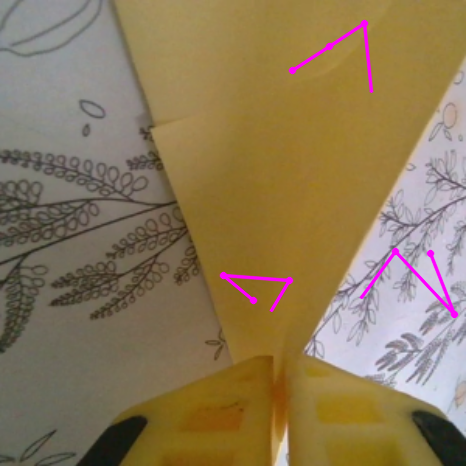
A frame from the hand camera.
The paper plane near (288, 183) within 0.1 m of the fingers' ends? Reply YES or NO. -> YES.
